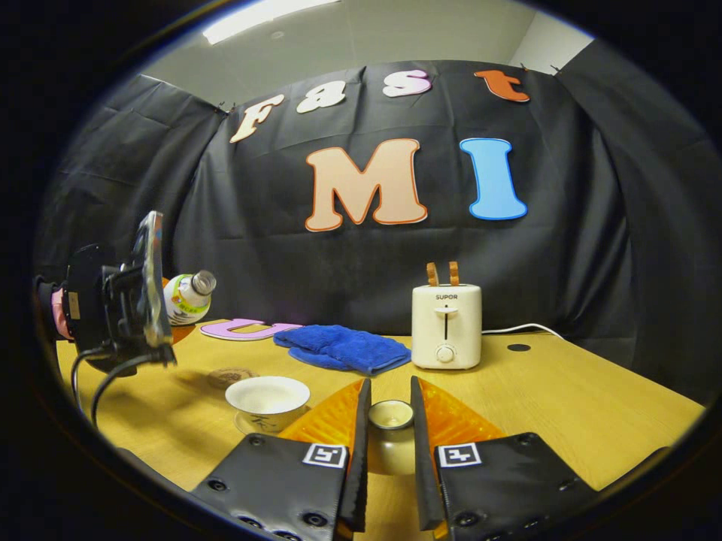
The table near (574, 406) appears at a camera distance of 16.3cm.
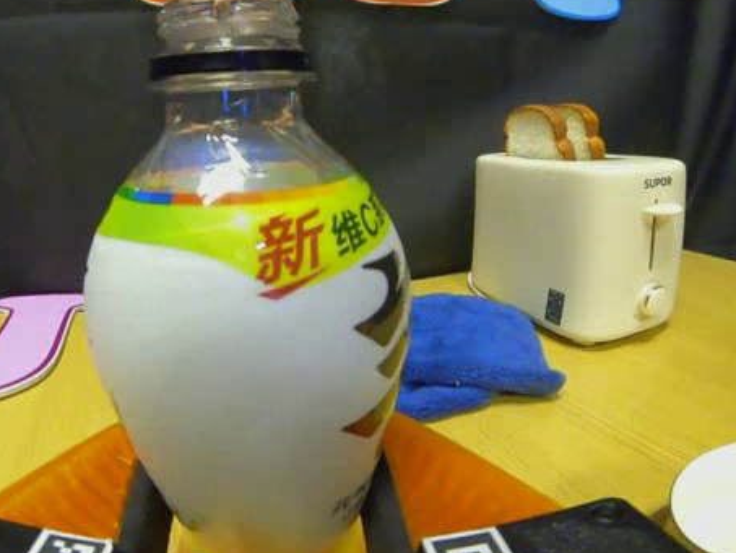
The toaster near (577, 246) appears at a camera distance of 40.6cm.
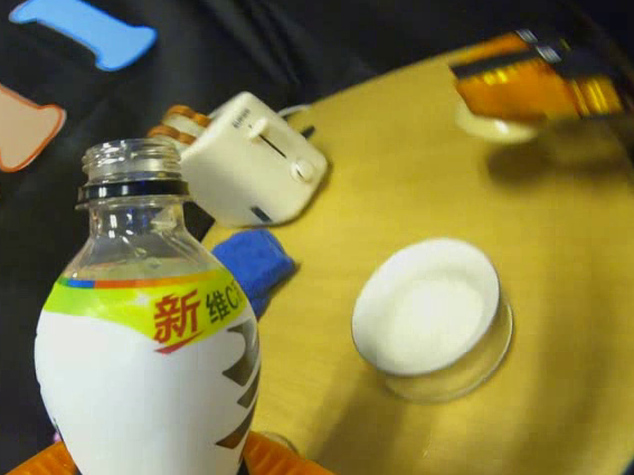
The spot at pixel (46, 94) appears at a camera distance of 42.1cm.
